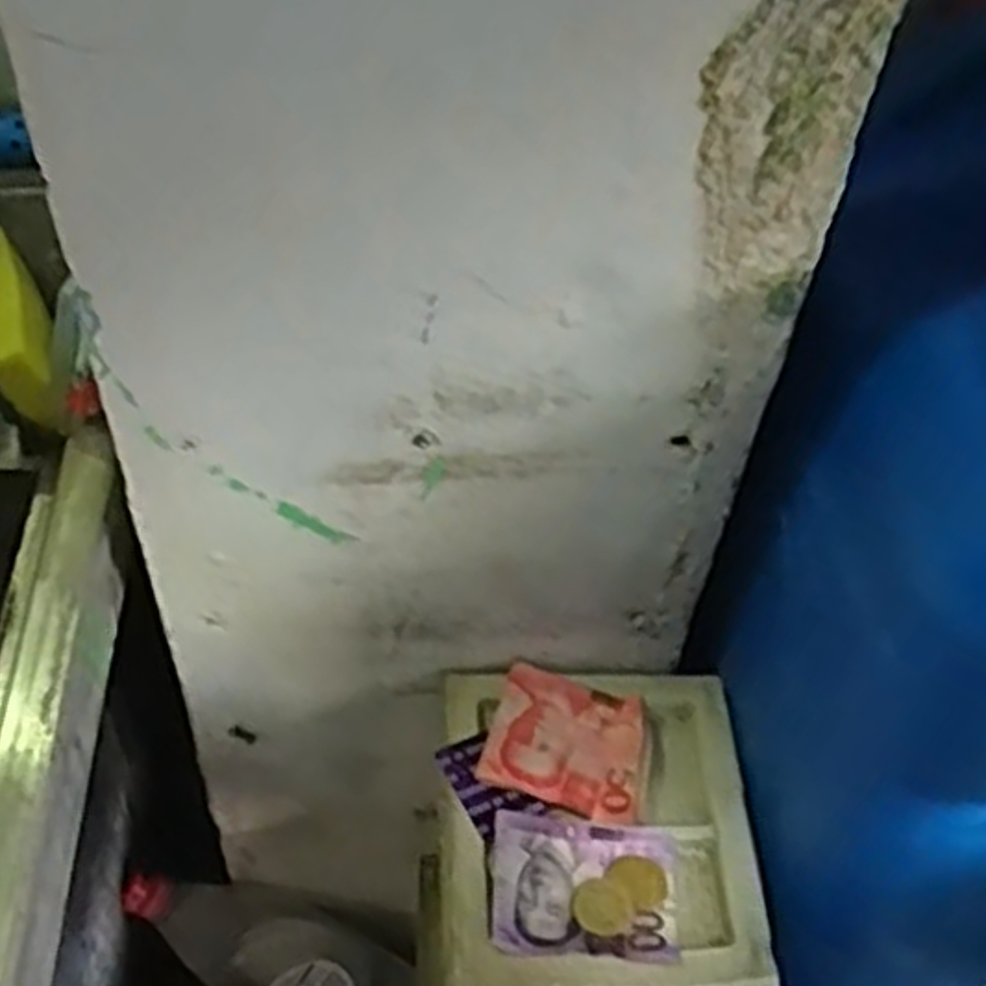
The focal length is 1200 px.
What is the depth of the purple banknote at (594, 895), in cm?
52.9
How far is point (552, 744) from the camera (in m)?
0.56
